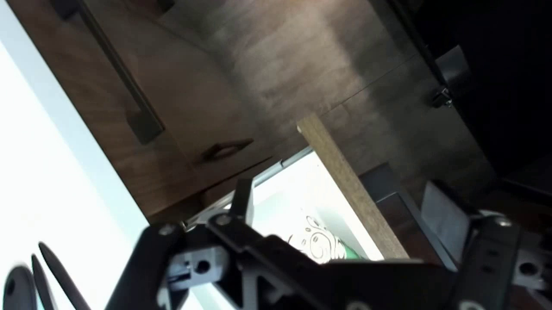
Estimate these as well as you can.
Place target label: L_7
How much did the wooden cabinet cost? Can't tell from the photo.
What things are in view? Black gripper, white surface, open drawer, brown cabinet fronts, floor, swirl-patterned item
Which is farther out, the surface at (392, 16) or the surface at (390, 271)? surface at (392, 16)
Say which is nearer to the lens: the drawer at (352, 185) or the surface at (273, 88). drawer at (352, 185)
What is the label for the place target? The place target's label is L_7.
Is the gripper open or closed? It looks open.
